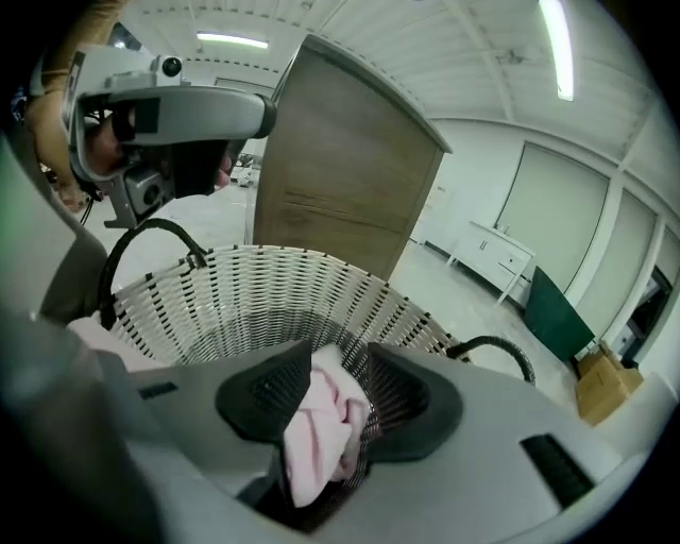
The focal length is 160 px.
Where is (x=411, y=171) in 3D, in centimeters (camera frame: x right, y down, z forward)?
(19.1, -25.3, 36.5)

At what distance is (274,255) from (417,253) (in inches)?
92.86

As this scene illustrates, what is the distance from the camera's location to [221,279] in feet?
0.701

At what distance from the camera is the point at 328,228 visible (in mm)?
349

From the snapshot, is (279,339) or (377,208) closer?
(279,339)

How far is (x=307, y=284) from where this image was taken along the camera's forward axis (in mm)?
314

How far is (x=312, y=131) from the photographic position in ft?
0.722

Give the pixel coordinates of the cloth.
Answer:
[318, 425]

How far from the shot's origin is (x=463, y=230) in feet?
7.918

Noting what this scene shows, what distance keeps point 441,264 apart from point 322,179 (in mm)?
2483

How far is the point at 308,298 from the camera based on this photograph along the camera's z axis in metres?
0.327

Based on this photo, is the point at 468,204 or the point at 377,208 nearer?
the point at 377,208

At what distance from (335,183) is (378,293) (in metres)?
0.227

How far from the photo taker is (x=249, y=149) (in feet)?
10.823

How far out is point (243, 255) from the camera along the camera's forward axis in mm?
232

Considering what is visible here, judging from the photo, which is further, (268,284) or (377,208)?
(377,208)

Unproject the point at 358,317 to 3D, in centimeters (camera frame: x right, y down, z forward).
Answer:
(3.8, 9.6, 30.4)

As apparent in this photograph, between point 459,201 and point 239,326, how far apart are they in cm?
348.1
